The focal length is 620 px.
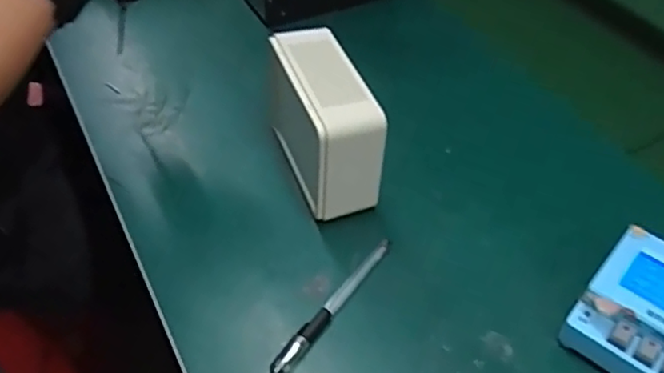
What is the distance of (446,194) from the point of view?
1.748 feet

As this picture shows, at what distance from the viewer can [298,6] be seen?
728 millimetres

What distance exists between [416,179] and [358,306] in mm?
135

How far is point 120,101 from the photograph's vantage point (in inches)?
24.63

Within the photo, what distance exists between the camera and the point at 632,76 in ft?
2.30

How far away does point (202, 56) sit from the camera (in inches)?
28.61

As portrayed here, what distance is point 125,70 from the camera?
2.177ft

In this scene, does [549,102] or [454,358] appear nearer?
[454,358]

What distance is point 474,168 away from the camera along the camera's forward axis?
560mm

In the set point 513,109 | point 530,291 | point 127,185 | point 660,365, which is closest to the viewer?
point 660,365

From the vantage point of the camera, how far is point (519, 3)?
0.78 m

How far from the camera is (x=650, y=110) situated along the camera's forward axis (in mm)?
659

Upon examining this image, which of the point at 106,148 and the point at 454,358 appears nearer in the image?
the point at 454,358

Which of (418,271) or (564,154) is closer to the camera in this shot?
(418,271)

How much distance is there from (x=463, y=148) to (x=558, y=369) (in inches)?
8.99

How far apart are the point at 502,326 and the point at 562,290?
56 millimetres

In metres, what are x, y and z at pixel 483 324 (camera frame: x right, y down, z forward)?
(0.110, 0.101, 0.455)

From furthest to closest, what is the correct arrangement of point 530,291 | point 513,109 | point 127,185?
point 513,109 → point 127,185 → point 530,291

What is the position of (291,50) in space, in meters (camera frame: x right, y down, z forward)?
(-0.034, -0.114, 0.521)

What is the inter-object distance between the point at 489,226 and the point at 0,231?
507 millimetres

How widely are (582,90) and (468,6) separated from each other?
181mm

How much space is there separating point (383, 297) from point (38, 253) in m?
0.44

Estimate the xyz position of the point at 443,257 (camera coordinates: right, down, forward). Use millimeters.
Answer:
(88, 56, 491)
